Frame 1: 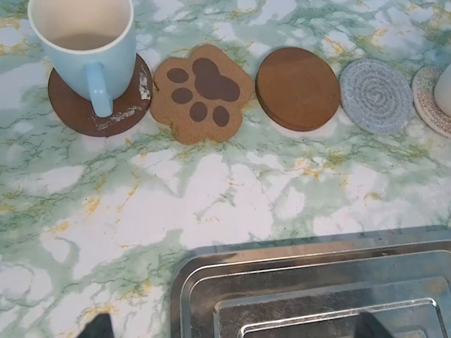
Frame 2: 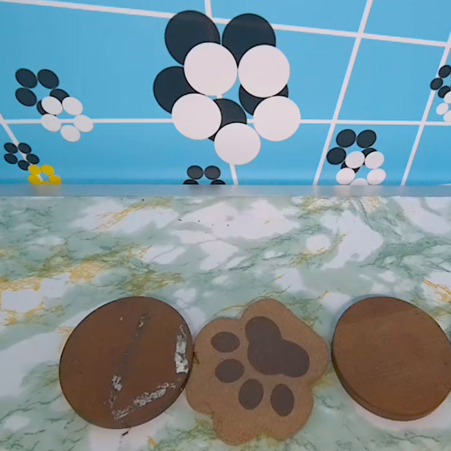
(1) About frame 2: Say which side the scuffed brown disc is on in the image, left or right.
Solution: left
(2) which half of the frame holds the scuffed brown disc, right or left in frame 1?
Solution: right
